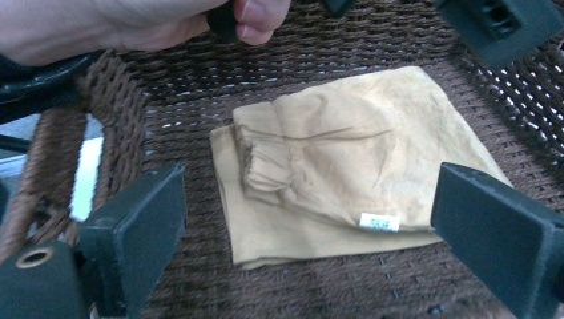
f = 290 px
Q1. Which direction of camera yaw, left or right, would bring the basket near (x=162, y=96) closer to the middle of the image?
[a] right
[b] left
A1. [b]

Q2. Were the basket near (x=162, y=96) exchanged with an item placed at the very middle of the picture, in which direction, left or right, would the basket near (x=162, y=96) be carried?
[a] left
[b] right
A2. [b]

